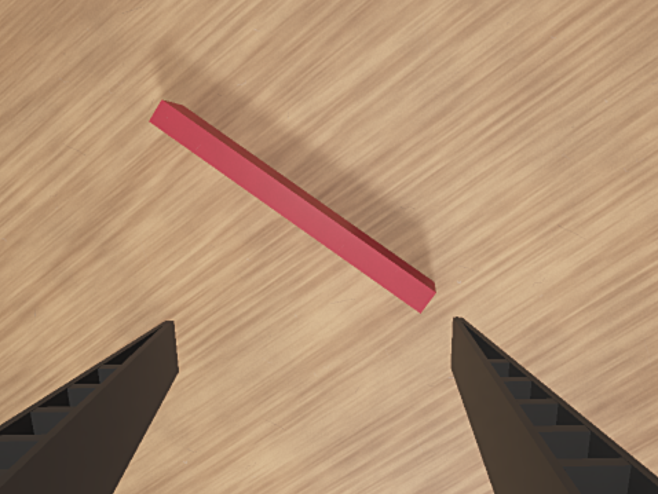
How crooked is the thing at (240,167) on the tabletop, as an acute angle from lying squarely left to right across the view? 34°
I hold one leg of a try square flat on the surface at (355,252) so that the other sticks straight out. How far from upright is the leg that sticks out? 0°
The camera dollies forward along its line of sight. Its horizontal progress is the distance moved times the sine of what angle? 14°
